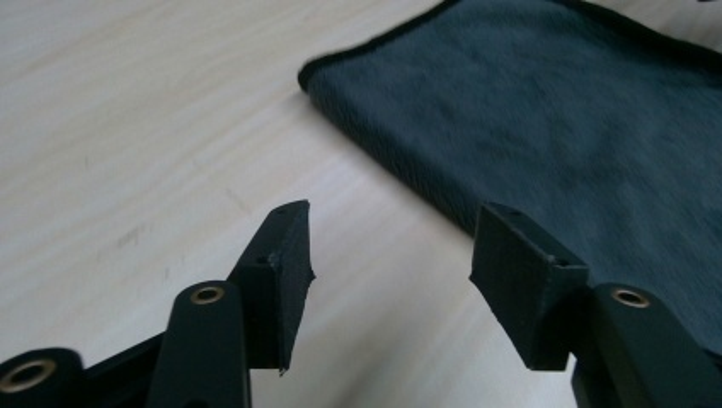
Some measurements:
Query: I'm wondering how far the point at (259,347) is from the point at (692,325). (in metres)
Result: 0.161
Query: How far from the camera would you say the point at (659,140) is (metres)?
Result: 0.197
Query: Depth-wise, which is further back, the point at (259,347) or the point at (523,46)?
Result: point at (523,46)
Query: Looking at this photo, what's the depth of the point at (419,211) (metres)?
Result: 0.173
